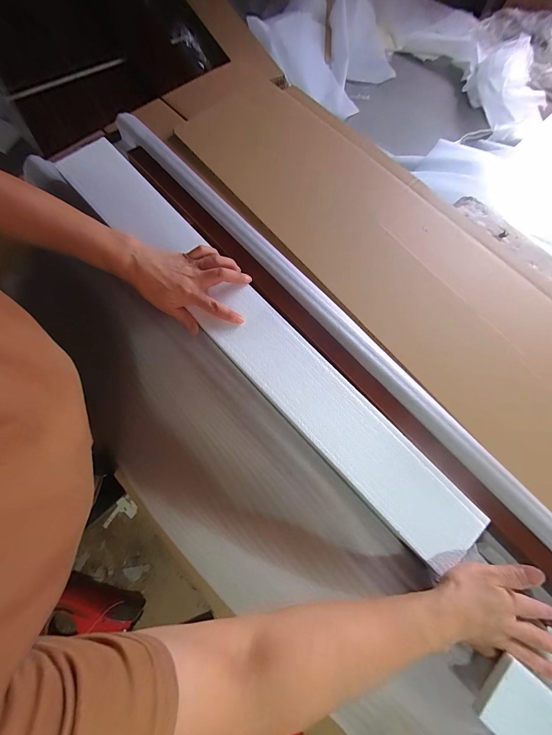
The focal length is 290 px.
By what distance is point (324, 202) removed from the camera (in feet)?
2.902

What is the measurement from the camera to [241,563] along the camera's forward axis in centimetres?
43.3

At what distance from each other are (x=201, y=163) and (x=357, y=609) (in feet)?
2.783

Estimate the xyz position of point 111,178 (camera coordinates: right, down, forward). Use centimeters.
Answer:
(-25.5, -29.4, 44.5)

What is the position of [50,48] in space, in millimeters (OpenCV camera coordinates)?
(-821, -1164, 1047)

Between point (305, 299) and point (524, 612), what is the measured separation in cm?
46.1

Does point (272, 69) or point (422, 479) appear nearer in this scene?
point (422, 479)

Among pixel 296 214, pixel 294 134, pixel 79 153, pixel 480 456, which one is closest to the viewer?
pixel 480 456

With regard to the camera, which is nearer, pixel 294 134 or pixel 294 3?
pixel 294 134

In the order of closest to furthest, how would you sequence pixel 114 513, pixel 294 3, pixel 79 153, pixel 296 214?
pixel 79 153, pixel 114 513, pixel 296 214, pixel 294 3

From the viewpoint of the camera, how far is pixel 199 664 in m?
0.211

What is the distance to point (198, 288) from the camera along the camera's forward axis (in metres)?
0.398

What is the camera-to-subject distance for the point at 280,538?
40.2 centimetres

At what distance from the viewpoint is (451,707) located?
359mm

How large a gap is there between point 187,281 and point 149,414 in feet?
0.862

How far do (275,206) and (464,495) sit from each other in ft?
3.184

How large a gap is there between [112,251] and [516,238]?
970 mm

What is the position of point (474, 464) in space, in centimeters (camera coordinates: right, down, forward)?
(26.7, 13.1, 38.7)

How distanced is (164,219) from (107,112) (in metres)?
1.489

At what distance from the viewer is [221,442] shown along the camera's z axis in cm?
44.0

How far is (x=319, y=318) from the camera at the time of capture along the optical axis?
17.19 inches

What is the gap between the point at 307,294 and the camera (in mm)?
445

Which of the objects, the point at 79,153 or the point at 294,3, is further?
the point at 294,3
